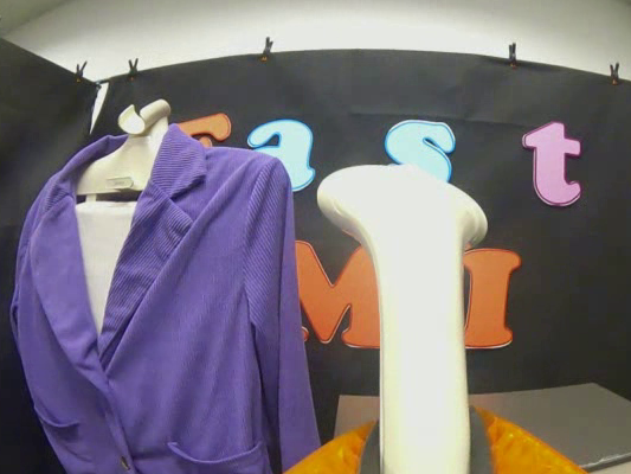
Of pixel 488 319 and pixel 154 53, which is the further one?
pixel 154 53

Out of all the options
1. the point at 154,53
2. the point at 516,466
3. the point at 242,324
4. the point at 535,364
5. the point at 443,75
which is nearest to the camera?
the point at 516,466

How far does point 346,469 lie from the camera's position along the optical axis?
0.305 feet

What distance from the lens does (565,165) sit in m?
0.94

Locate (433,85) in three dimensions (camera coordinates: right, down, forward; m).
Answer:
(0.324, -0.527, 1.048)

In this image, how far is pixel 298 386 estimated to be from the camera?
1.336ft

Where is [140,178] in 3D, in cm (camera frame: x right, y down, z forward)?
(-22.4, -8.4, 44.7)

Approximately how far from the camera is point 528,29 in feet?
4.61

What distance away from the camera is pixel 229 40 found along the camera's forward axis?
1559mm

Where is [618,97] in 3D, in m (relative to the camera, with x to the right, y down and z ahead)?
(0.957, -0.576, 0.926)

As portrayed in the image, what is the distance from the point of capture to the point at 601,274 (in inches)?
34.52

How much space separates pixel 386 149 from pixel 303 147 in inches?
9.24

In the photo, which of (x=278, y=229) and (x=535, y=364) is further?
(x=535, y=364)

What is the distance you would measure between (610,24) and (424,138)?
5.360ft

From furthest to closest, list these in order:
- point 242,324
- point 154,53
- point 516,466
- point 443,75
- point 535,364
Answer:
point 154,53 → point 443,75 → point 535,364 → point 242,324 → point 516,466

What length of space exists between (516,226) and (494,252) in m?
0.11

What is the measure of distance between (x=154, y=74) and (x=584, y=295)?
168.5 cm

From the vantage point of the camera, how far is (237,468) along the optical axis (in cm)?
34.3

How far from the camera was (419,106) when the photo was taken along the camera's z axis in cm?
104.3

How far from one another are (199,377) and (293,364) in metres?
0.11

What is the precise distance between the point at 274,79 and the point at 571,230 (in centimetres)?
104.2

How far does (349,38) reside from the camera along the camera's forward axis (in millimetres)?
1486

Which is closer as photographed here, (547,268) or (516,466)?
(516,466)
